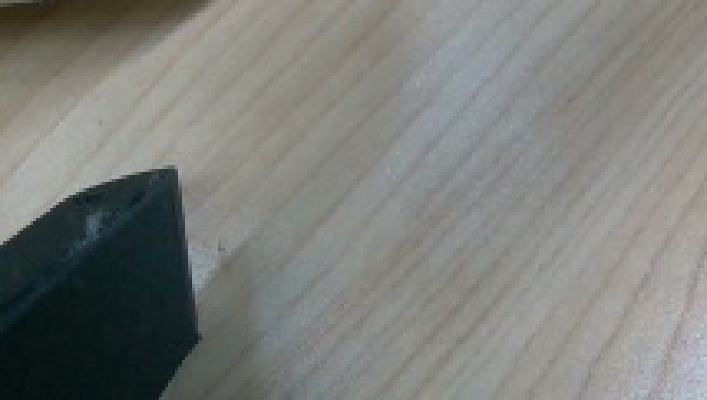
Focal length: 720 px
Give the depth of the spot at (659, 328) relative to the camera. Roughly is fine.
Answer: I'd estimate 9 centimetres.
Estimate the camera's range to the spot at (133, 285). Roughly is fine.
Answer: The camera is 8 centimetres from the spot at (133, 285).
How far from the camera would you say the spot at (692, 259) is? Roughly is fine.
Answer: It's 10 centimetres away.
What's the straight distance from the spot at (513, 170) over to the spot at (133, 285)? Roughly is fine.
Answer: Approximately 5 centimetres.
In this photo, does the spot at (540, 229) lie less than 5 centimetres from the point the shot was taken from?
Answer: no
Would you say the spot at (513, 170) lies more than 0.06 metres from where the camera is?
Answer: yes
